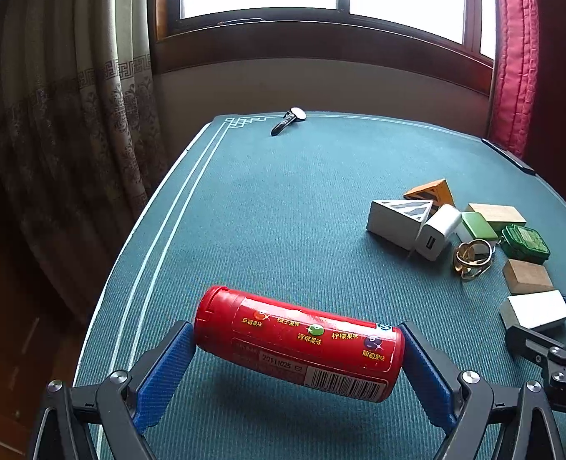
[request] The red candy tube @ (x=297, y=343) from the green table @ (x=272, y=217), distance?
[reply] Best guess: 14.3 cm.
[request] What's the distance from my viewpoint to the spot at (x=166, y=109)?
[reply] 65.5 cm, roughly.
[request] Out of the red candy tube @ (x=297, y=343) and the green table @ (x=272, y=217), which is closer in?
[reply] The red candy tube, by the look of it.
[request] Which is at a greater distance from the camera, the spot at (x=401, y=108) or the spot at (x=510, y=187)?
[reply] Probably the spot at (x=401, y=108).
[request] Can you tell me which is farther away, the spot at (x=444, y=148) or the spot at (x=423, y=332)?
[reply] The farther one is the spot at (x=444, y=148).
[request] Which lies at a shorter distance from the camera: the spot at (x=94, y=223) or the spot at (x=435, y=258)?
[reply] The spot at (x=435, y=258) is in front.
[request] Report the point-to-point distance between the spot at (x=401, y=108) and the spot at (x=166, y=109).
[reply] I get 69.0 cm.
